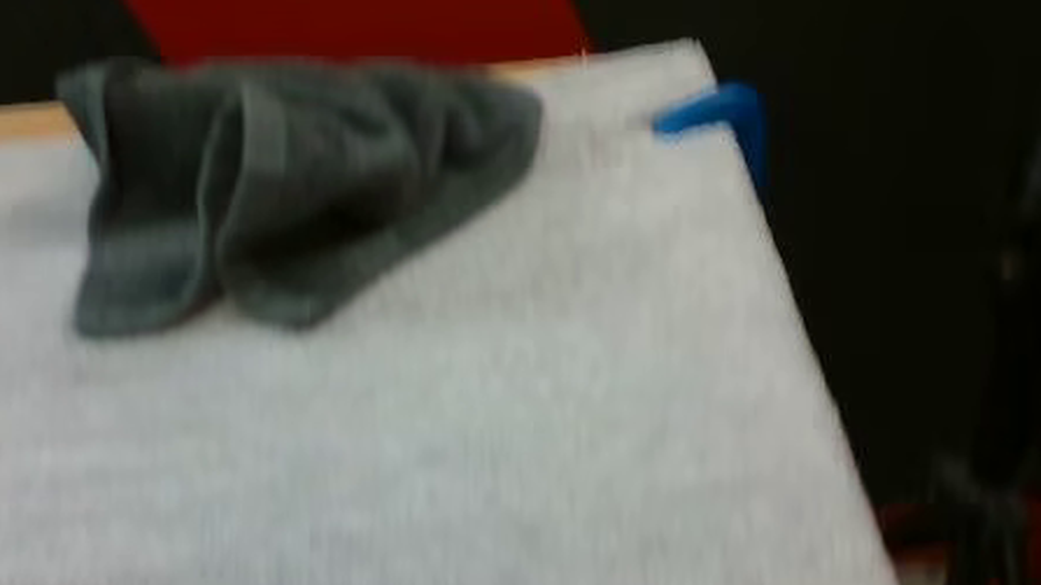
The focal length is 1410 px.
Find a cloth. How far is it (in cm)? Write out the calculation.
Position in the image: (268, 185)
Edge pixels: (97, 199), (520, 177)
Apparent size = √((520 - 97)² + (199 - 177)²) = 424 px
Physical size ≈ 19.0 cm
Depth = focal length · physical size / apparent size = 1410 · 19.0 / 424 = 63.2 cm
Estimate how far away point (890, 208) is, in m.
1.024
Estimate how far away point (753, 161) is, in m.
0.695
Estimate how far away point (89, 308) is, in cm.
60.1
